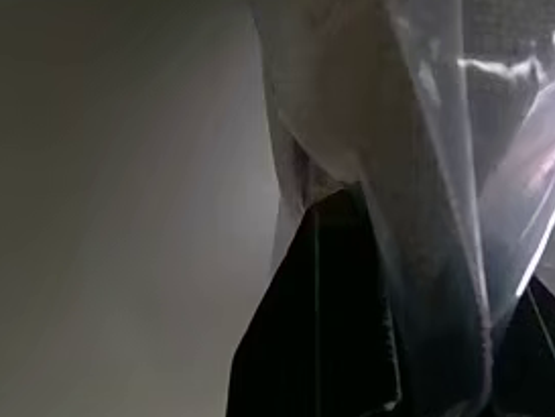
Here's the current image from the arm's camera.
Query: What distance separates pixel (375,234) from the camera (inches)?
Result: 3.0
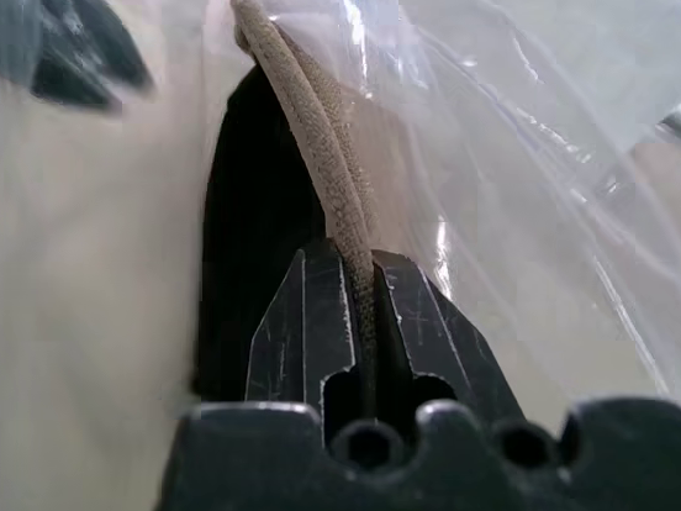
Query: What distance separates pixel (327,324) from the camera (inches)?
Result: 2.7
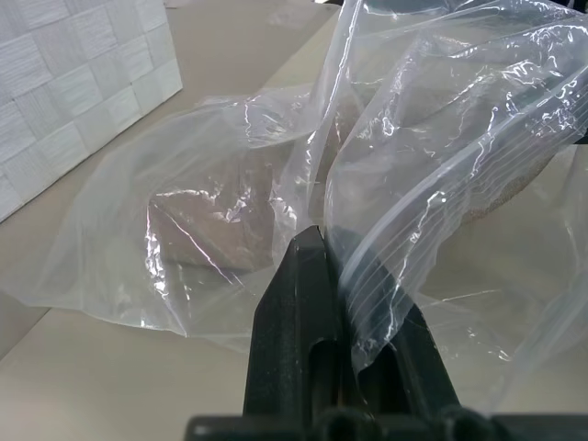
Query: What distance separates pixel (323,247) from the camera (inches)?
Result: 3.1
